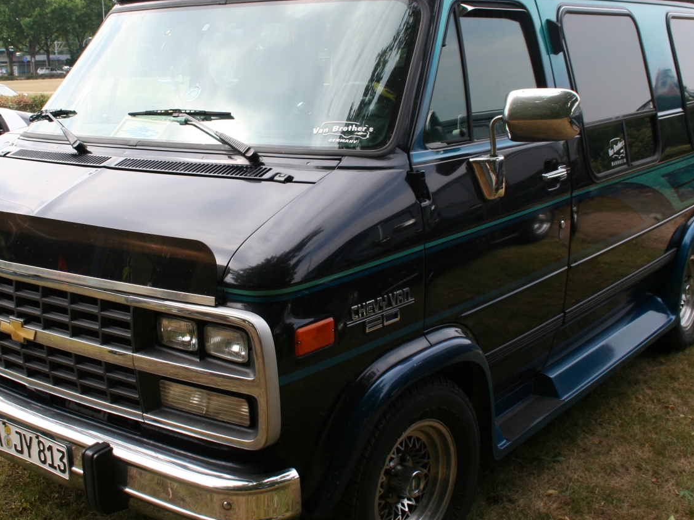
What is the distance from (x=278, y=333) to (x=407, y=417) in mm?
742

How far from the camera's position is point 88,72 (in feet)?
12.7

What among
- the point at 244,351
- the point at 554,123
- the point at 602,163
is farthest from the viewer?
the point at 602,163

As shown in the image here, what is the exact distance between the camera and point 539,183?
371 cm

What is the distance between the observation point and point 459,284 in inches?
127

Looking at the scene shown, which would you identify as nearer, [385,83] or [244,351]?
[244,351]

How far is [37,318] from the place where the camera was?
9.45ft

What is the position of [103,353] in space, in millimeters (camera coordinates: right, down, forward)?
(-831, 321, 2660)

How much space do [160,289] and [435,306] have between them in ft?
3.68

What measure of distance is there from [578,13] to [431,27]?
4.93 ft

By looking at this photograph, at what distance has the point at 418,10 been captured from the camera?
314 cm

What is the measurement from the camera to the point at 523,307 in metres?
3.74

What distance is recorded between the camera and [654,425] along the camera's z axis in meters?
4.71

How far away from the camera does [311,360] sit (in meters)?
2.55

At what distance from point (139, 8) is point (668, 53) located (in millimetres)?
3515

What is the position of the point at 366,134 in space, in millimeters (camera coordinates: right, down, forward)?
(73, -476, 2997)

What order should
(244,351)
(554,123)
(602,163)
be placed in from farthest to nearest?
(602,163), (554,123), (244,351)

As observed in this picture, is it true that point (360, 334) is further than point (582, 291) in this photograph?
No

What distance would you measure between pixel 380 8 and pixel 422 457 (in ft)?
6.02

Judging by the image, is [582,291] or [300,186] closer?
[300,186]

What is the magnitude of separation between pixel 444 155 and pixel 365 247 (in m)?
0.67

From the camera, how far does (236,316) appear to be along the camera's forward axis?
236cm

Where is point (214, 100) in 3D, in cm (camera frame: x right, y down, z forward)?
(-56, -68, 332)
